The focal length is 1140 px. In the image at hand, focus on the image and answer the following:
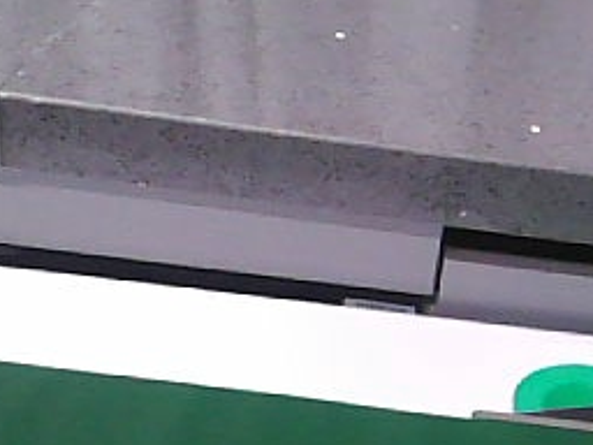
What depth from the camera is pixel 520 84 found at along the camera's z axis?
0.66 m

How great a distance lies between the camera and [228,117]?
57.8 centimetres

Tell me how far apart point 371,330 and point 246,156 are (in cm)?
11.0

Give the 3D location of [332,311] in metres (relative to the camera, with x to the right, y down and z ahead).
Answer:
(0.019, 0.047, 0.606)

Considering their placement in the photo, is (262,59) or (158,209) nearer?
(158,209)

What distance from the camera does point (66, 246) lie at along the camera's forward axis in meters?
0.62

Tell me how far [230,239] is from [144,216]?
0.04 metres

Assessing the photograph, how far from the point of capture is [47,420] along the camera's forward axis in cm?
38.9

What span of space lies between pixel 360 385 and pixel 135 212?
6.01 inches

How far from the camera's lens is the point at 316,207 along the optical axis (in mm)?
585

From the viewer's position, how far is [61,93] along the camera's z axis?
58.5 cm

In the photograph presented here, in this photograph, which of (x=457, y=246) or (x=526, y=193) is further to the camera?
(x=457, y=246)

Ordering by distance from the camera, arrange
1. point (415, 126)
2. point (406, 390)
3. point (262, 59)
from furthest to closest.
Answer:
1. point (262, 59)
2. point (415, 126)
3. point (406, 390)

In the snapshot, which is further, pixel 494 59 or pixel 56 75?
pixel 494 59

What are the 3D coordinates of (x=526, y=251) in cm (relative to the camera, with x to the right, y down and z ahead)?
(12.3, 1.5, 60.1)

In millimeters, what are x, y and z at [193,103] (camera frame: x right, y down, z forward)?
(-51, -59, 592)

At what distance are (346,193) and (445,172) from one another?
0.05m

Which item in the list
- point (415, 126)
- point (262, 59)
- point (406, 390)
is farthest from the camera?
point (262, 59)

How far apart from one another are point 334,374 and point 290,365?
0.074 ft

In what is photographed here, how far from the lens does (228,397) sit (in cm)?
40.7

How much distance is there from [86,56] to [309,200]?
0.15 metres

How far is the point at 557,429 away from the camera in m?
0.40

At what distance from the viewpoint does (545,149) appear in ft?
1.90
